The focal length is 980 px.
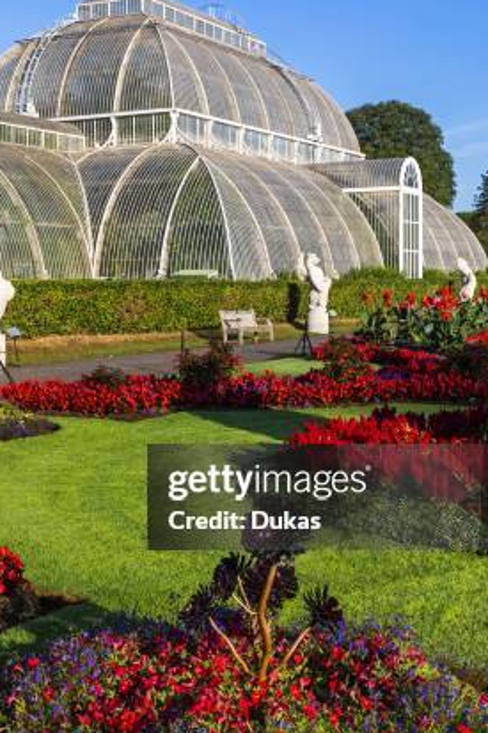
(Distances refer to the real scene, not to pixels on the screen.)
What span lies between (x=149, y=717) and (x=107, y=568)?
3210mm

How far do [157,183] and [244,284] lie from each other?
739cm

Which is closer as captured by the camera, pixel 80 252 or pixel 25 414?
pixel 25 414

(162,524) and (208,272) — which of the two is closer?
(162,524)

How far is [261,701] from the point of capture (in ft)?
13.3

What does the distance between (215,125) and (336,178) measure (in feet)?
25.9

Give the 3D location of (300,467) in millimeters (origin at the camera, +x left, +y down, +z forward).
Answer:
(-189, 337, 3292)

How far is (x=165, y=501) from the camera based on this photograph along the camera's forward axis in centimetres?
327

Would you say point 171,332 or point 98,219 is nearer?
point 171,332

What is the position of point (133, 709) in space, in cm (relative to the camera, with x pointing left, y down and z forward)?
(47, 145, 421)

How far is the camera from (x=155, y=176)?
38.7 metres

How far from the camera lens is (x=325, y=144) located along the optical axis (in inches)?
2248

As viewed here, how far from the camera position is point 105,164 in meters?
40.6

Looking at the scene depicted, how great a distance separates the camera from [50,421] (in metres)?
14.0

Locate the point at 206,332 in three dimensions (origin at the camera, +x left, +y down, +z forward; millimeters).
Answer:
(1196, -1088, 31347)

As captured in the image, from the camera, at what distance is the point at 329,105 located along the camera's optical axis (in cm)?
6035

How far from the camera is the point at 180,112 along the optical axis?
43956 millimetres

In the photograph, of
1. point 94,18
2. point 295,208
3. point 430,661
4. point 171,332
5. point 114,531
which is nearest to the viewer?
point 430,661

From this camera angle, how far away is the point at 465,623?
6.00m

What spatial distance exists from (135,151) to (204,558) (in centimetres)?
3590

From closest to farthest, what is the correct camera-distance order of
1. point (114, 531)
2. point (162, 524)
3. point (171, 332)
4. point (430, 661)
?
point (162, 524)
point (430, 661)
point (114, 531)
point (171, 332)

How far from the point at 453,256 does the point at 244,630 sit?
54.6 m

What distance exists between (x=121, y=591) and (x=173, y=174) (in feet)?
108
